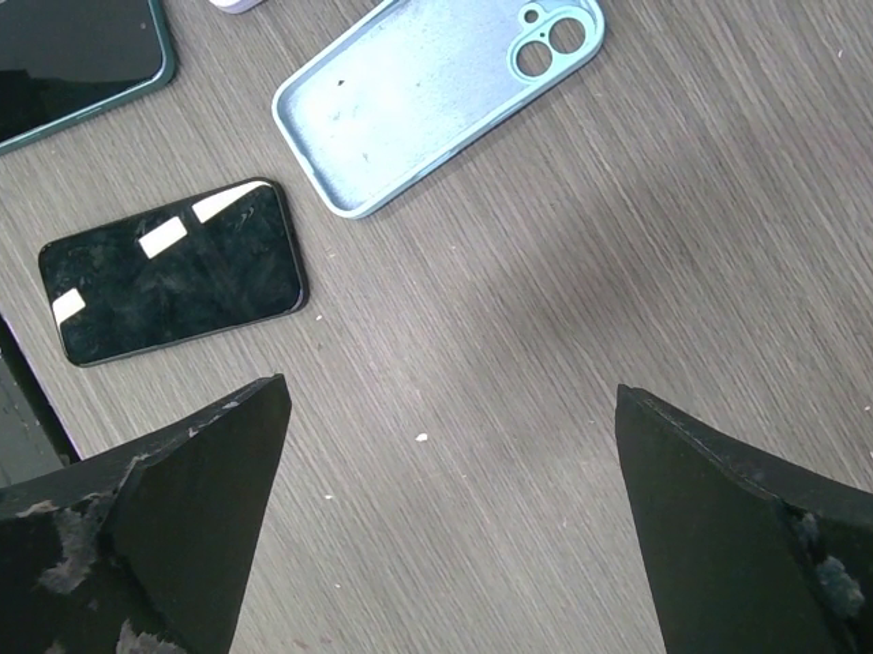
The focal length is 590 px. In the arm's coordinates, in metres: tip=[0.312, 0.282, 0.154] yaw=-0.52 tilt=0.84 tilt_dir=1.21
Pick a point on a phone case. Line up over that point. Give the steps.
Phone case: pixel (415, 82)
Spot straight below the gripper: (504, 349)
Gap right in the image ≈ -0.043 m
Gap up in the image ≈ 0.127 m
Image right, in the arm's axes = (cos(yaw), sin(yaw)) = (cos(-0.52), sin(-0.52)) = (0.868, -0.497)
Image up, in the arm's axes = (-sin(yaw), cos(yaw)) = (0.497, 0.868)
Move = gap right · image right + gap up · image up = -0.043 · (0.868, -0.497) + 0.127 · (0.497, 0.868) = (0.026, 0.132) m
Goal = tip + move = (0.312, 0.282) + (0.026, 0.132) = (0.338, 0.414) m
Distance to move = √(0.026² + 0.132²) = 0.135 m
Lined up before the move (within 0.02 m)? 0.135 ≥ 0.02, so no
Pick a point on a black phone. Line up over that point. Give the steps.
Black phone: pixel (182, 273)
Spot straight below the gripper: (504, 349)
Gap right in the image ≈ -0.169 m
Gap up in the image ≈ 0.037 m
Image right, in the arm's axes = (cos(yaw), sin(yaw)) = (cos(-0.52), sin(-0.52)) = (0.868, -0.497)
Image up, in the arm's axes = (-sin(yaw), cos(yaw)) = (0.497, 0.868)
Move = gap right · image right + gap up · image up = -0.169 · (0.868, -0.497) + 0.037 · (0.497, 0.868) = (-0.128, 0.116) m
Goal = tip + move = (0.312, 0.282) + (-0.128, 0.116) = (0.184, 0.398) m
Distance to move = √((-0.128)² + 0.116²) = 0.173 m
Lined up before the move (within 0.02 m)? 0.173 ≥ 0.02, so no
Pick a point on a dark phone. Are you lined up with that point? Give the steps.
Dark phone: pixel (41, 61)
Spot straight below the gripper: (504, 349)
Gap right in the image ≈ -0.247 m
Gap up in the image ≈ 0.149 m
Image right, in the arm's axes = (cos(yaw), sin(yaw)) = (cos(-0.52), sin(-0.52)) = (0.868, -0.497)
Image up, in the arm's axes = (-sin(yaw), cos(yaw)) = (0.497, 0.868)
Move = gap right · image right + gap up · image up = -0.247 · (0.868, -0.497) + 0.149 · (0.497, 0.868) = (-0.140, 0.252) m
Goal = tip + move = (0.312, 0.282) + (-0.140, 0.252) = (0.172, 0.534) m
Distance to move = √((-0.140)² + 0.252²) = 0.288 m
Lined up (within 0.02 m)? 0.288 ≥ 0.02, so no
